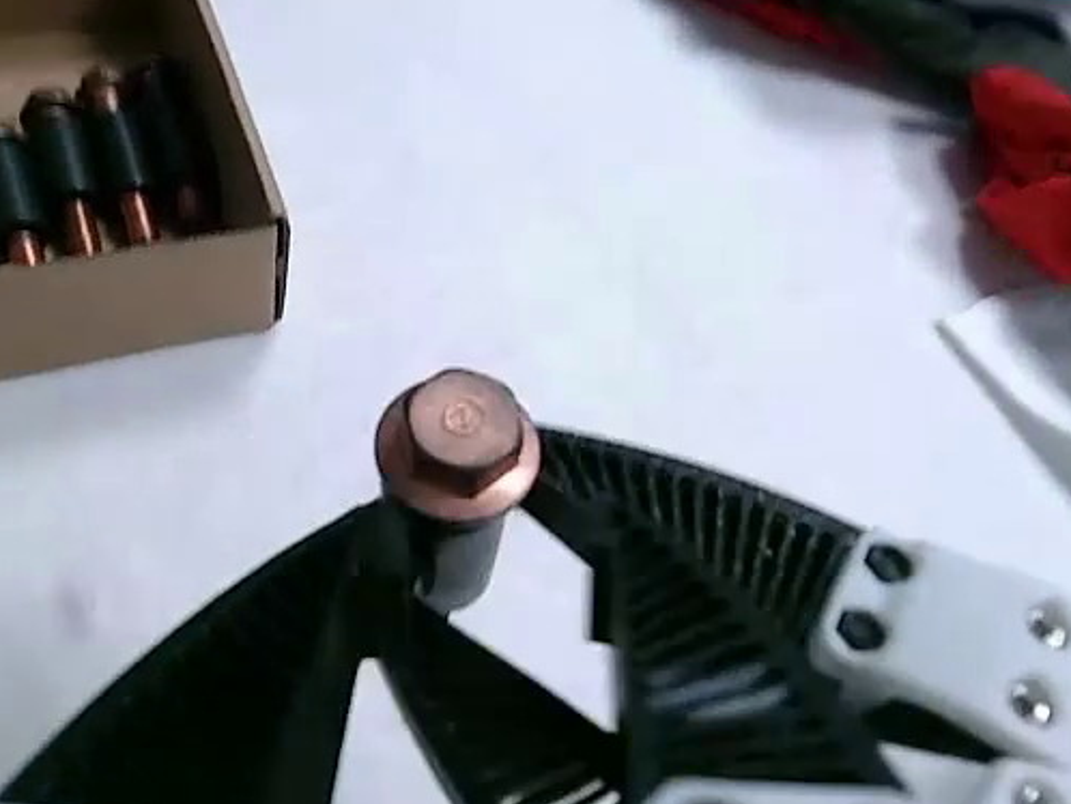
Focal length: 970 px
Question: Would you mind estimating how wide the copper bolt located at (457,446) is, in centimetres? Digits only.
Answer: 2.1

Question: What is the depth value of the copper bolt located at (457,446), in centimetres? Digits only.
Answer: 11.8

